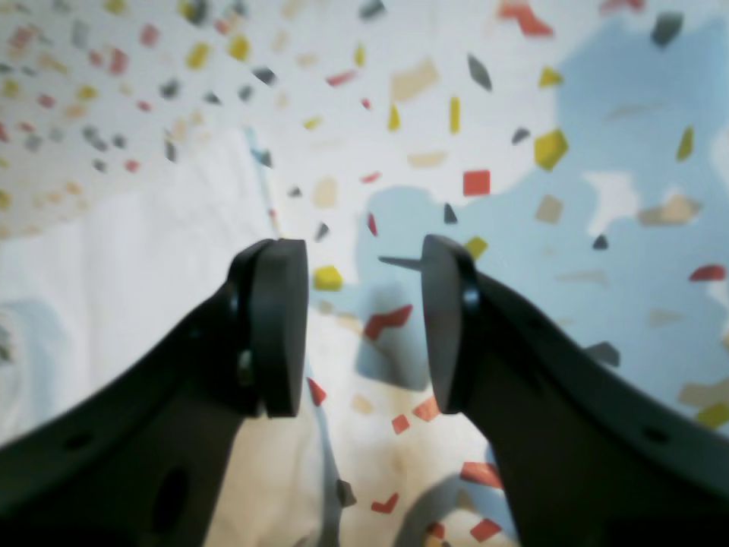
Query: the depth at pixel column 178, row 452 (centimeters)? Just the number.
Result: 6.8
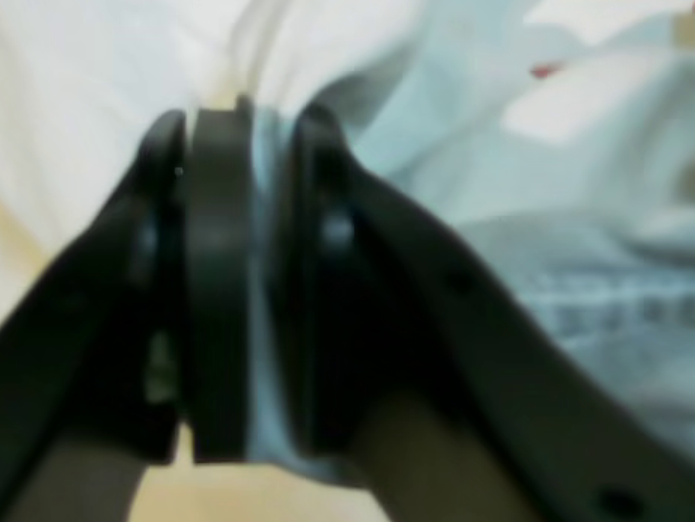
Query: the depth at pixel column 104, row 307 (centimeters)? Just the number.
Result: 7.8
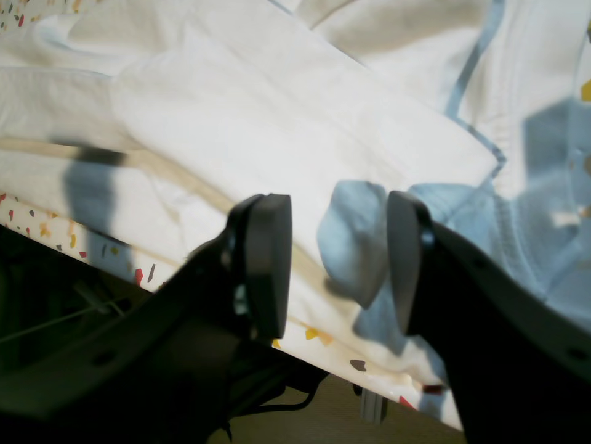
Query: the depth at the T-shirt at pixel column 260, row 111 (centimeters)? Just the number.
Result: 21.5
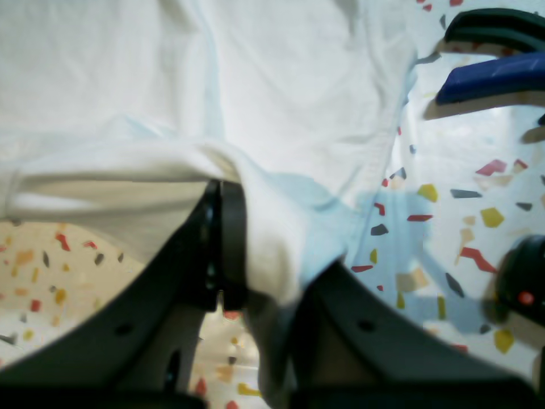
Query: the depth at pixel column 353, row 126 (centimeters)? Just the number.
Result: 24.9
